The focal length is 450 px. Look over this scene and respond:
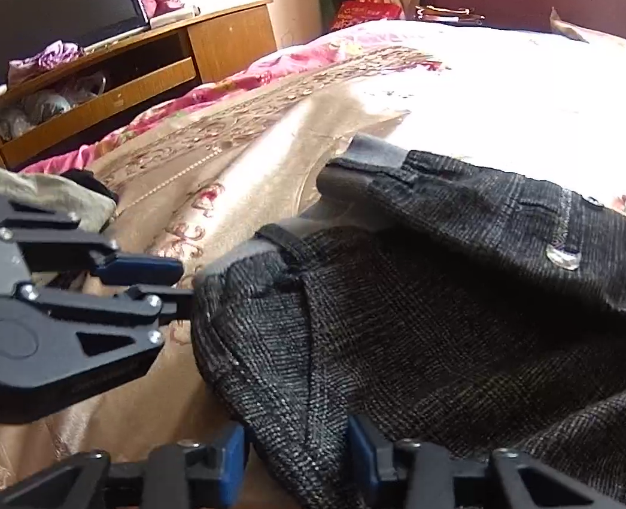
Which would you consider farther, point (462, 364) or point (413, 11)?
point (413, 11)

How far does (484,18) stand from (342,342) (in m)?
2.100

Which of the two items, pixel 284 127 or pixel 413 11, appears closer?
pixel 284 127

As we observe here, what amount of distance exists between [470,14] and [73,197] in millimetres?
1934

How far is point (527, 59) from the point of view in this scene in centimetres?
74.5

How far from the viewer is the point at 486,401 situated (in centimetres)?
14.7

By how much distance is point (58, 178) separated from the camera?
0.388 m

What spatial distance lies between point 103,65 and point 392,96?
1072mm

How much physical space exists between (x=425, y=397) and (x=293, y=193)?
0.240 metres

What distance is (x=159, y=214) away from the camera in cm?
38.1

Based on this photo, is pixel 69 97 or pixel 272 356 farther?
pixel 69 97

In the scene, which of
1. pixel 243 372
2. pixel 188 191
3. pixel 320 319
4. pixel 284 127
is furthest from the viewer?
pixel 284 127

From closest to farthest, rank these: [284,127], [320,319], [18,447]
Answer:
[320,319], [18,447], [284,127]

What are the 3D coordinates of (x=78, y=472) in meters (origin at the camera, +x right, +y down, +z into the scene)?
(-0.047, 0.042, 0.072)

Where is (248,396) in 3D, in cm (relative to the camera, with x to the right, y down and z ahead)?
(-2.2, 4.9, 14.8)

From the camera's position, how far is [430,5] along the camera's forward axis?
1924 mm

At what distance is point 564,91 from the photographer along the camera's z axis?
549 millimetres

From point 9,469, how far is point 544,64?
3.089ft

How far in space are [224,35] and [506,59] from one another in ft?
3.029

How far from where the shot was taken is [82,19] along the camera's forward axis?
124.7cm

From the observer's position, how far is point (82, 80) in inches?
44.62

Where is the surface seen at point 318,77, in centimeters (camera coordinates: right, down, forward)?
(1.1, -31.5, 74.9)

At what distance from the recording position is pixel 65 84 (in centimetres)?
108.6
